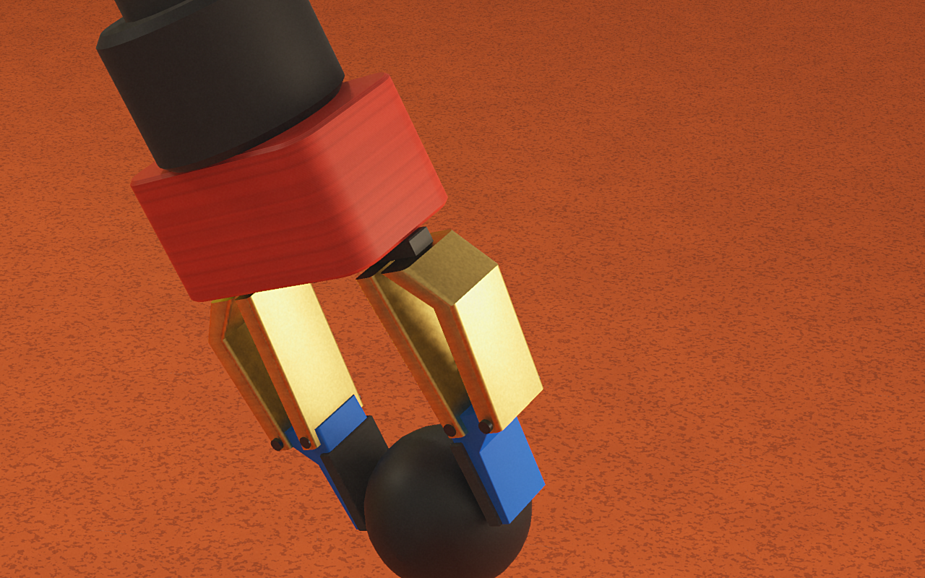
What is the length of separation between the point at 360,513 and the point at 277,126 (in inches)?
5.96

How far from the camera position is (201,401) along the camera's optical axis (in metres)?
1.415

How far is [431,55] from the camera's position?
2646mm

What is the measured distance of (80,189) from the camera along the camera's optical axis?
1.956m

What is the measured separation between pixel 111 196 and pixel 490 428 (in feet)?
4.675

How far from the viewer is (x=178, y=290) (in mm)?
1656

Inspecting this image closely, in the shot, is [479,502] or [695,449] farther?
[695,449]

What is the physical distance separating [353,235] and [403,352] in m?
0.046

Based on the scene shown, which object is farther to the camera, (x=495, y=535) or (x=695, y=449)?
(x=695, y=449)

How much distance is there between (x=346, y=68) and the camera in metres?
2.551

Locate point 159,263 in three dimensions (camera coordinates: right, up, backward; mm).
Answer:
(-283, 24, -1729)

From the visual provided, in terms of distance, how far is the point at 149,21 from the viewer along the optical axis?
541 mm

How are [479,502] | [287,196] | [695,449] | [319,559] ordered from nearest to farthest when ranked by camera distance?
[287,196] < [479,502] < [319,559] < [695,449]

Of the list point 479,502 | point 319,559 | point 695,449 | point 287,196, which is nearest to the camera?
point 287,196

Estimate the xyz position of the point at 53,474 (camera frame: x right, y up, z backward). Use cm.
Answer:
(-28.4, -12.9, -128.4)

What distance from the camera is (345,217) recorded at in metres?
0.547

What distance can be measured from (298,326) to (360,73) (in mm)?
1932

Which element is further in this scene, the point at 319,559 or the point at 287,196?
the point at 319,559

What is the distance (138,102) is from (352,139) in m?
0.066

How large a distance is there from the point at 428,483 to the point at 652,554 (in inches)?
24.25

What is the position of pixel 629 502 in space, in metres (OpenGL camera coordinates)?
(0.114, -0.146, -1.263)

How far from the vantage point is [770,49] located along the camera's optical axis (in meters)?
2.747

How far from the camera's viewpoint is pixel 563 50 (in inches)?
106.36
